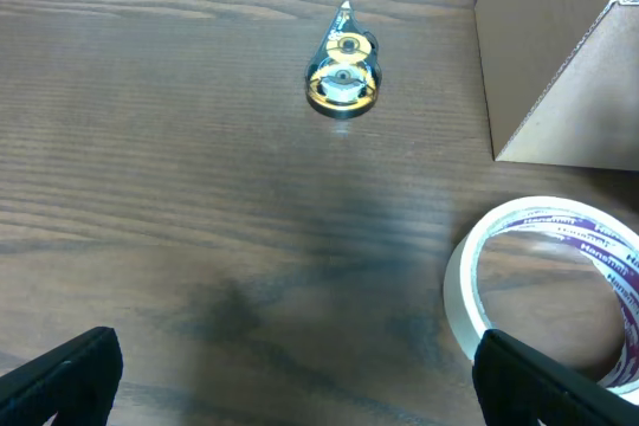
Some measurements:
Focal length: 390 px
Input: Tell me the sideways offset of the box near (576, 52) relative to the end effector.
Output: right 11.1 cm
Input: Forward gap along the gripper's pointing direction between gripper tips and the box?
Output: 9.2 cm
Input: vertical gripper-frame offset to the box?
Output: up 6.3 cm
